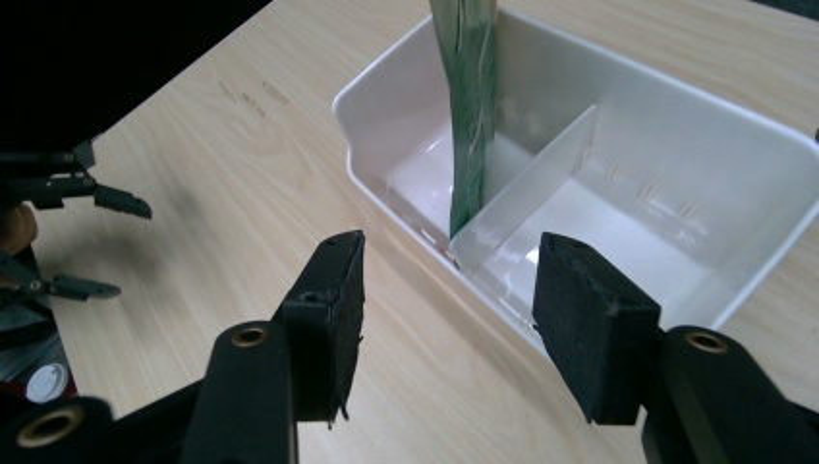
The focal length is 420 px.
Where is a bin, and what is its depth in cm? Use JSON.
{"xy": [387, 107], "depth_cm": 30.1}
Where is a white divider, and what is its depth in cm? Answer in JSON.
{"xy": [541, 182], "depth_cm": 27.2}
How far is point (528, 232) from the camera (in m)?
0.291
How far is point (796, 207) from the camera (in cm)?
18.9
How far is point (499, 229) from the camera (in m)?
0.271
